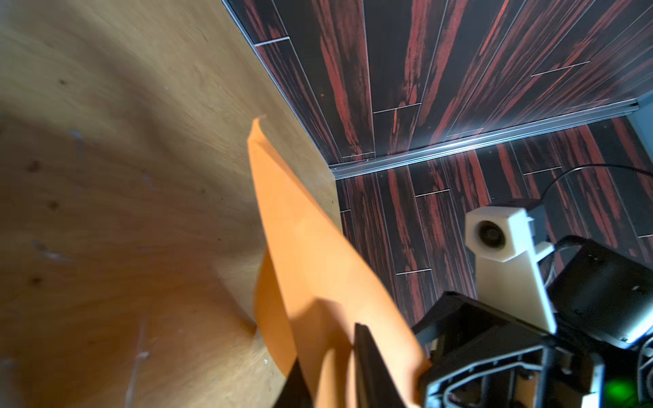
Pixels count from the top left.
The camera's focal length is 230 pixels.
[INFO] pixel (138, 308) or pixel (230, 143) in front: pixel (138, 308)
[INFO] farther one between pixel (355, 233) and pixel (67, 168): pixel (355, 233)
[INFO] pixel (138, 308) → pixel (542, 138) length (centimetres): 101.0
